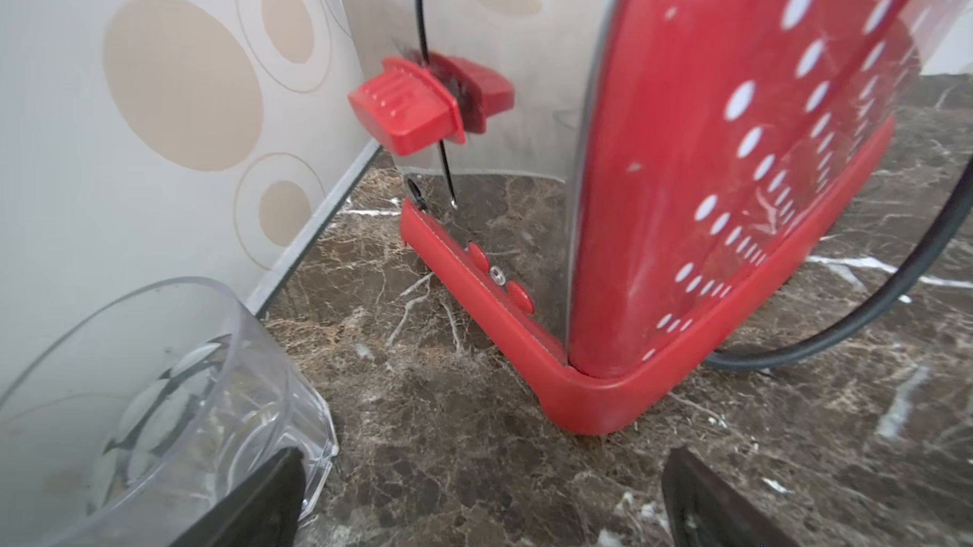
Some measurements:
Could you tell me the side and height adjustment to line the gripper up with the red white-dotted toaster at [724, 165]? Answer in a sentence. Correction is 2.0 inches to the right and 2.8 inches up.
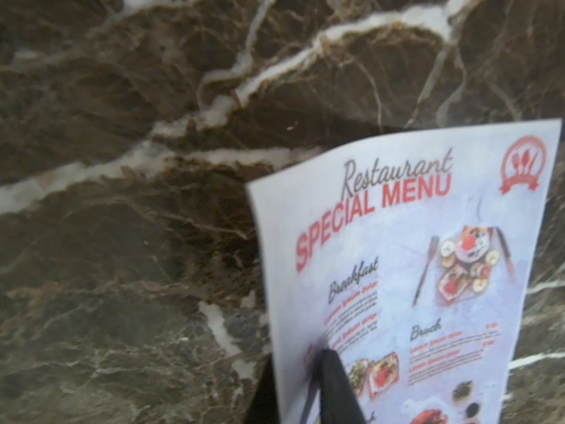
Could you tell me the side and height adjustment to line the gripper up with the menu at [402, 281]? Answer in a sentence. Correction is 1.5 inches to the right and 0.3 inches up.
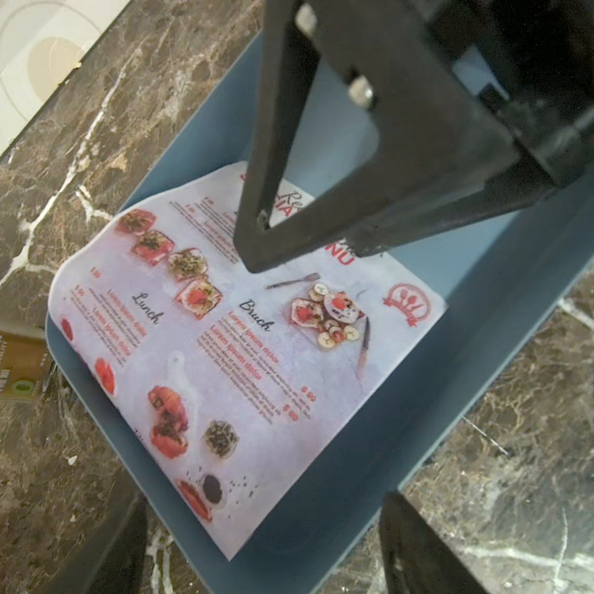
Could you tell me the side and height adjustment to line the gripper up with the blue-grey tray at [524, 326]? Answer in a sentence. Correction is 3.9 inches to the right and 1.0 inches up.
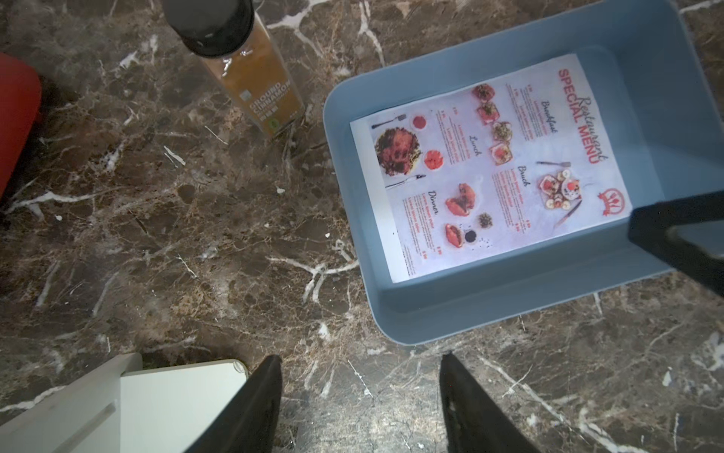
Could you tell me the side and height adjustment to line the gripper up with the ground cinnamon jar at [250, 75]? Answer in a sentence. Correction is 2.6 inches to the left and 3.7 inches up.
